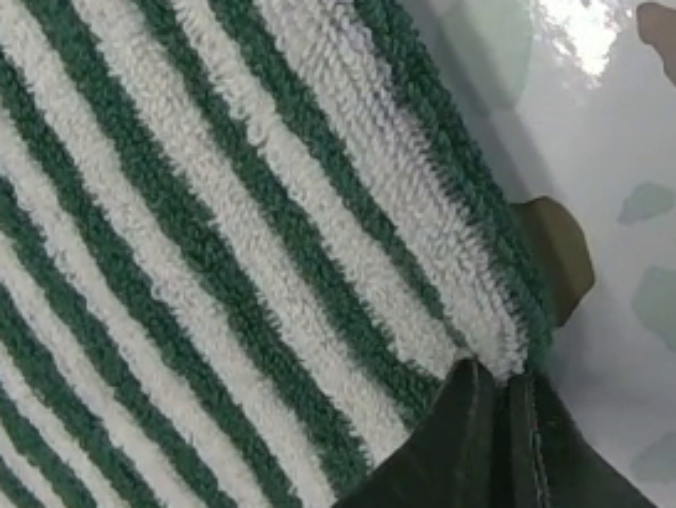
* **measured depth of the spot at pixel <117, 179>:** 15.2 cm.
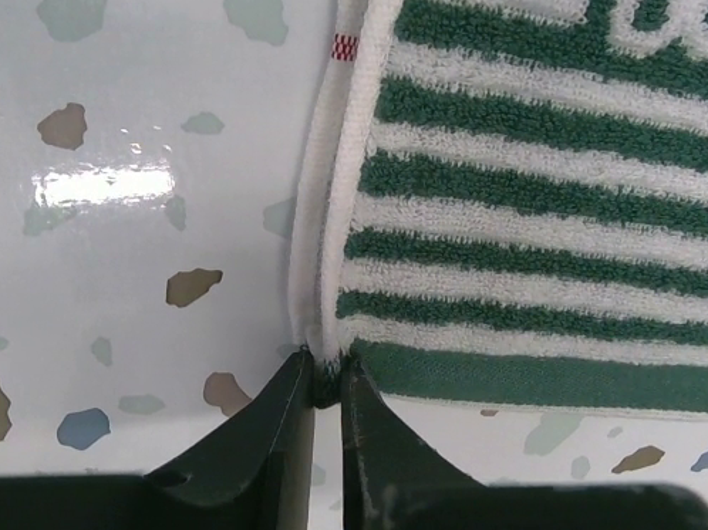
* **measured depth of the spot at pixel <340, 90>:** 12.1 cm.
